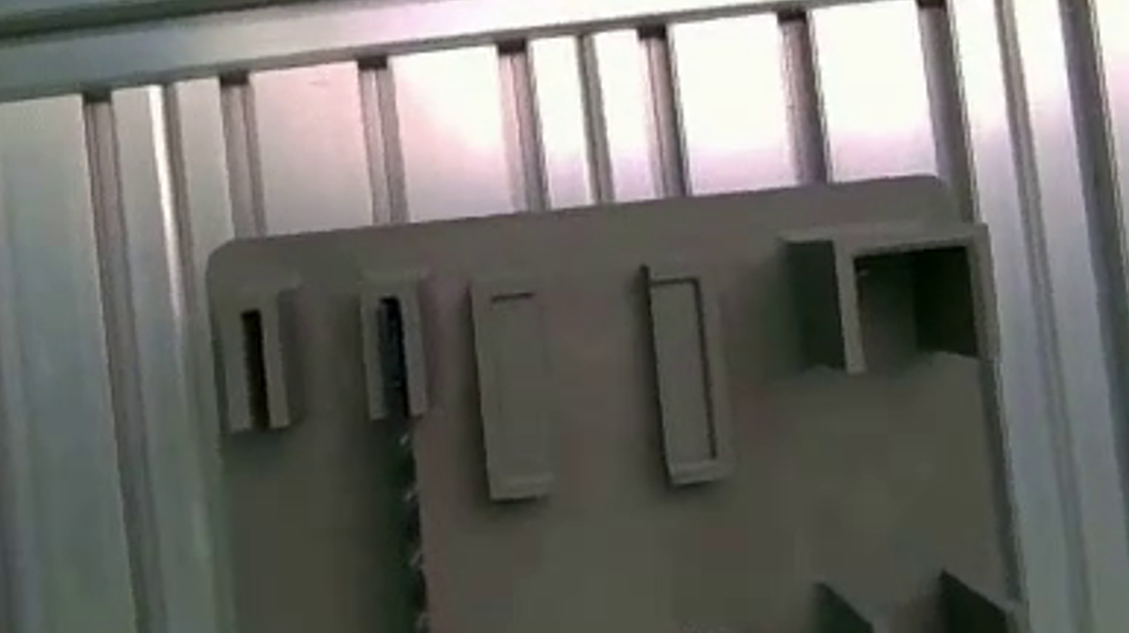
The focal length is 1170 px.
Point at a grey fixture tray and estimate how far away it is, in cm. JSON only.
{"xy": [541, 446], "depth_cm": 30.8}
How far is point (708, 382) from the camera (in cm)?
30.7
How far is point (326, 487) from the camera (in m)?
0.319
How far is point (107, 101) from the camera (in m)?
0.332
